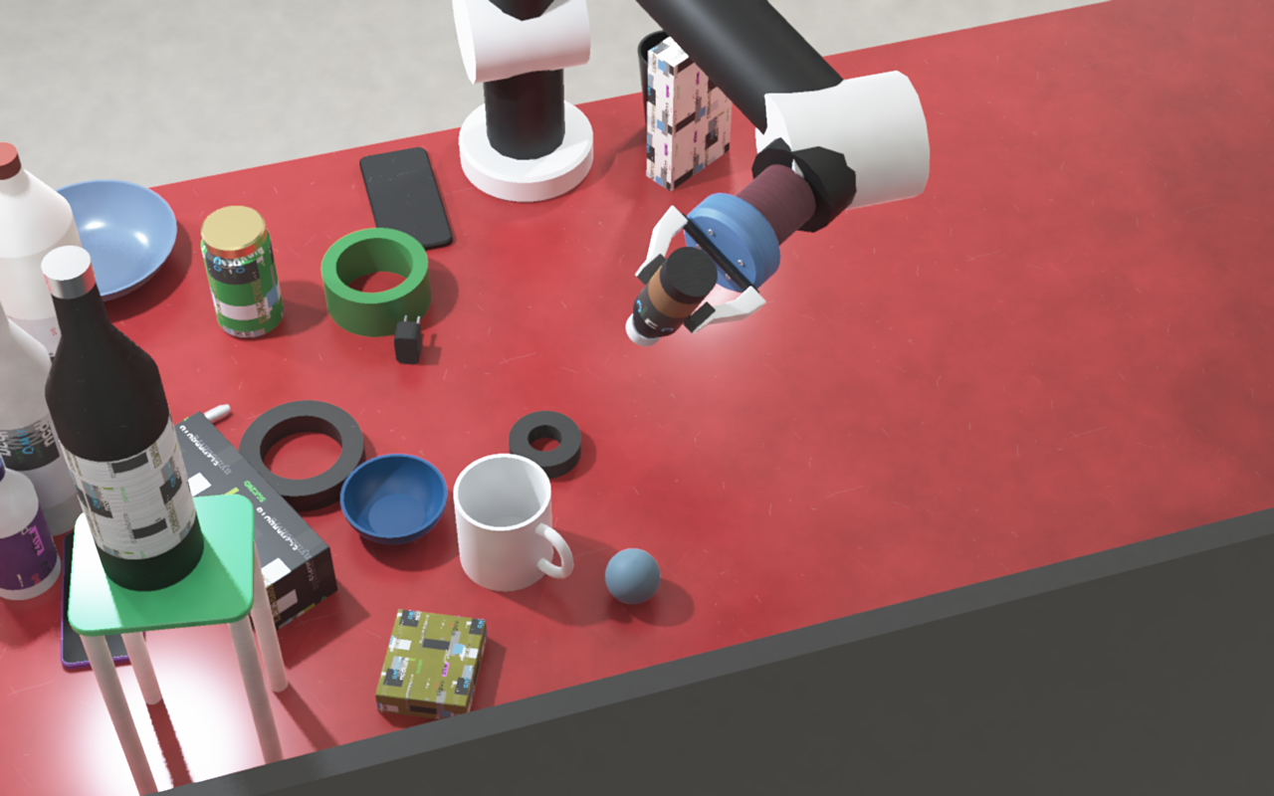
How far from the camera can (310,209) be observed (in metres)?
2.050

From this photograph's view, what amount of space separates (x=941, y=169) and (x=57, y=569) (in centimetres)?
99.3

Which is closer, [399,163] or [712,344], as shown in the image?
[712,344]

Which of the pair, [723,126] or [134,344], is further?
[723,126]

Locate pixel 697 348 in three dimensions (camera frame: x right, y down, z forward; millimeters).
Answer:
(59, -48, 1925)

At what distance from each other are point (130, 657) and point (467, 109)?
207.5cm

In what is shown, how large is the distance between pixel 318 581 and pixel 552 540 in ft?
0.686

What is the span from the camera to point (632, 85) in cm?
359.0

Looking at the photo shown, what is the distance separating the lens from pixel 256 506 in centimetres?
171.1

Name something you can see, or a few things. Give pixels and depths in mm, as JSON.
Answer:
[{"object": "mug", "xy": [507, 504], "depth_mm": 1771}, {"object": "box", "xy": [431, 665], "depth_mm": 1652}]

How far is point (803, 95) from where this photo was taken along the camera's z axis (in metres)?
1.624

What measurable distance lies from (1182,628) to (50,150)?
257.6 cm

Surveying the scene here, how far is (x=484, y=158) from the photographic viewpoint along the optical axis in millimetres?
2051

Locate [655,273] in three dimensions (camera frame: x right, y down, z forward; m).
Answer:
(0.014, -0.097, 1.526)

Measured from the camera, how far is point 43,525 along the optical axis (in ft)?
5.556

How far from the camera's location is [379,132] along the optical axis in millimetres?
3500

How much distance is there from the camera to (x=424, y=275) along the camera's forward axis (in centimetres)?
192.1

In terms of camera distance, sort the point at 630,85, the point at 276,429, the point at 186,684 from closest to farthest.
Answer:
the point at 186,684
the point at 276,429
the point at 630,85
